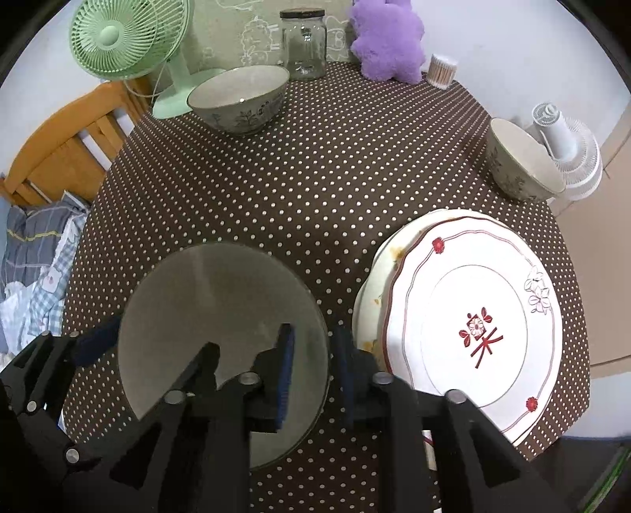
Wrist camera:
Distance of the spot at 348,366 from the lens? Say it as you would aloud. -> Nine centimetres
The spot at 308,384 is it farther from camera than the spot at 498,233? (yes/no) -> No
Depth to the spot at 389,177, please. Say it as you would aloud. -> Twenty-four centimetres
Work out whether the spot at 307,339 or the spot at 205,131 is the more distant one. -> The spot at 205,131
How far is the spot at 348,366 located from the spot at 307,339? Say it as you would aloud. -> Three centimetres
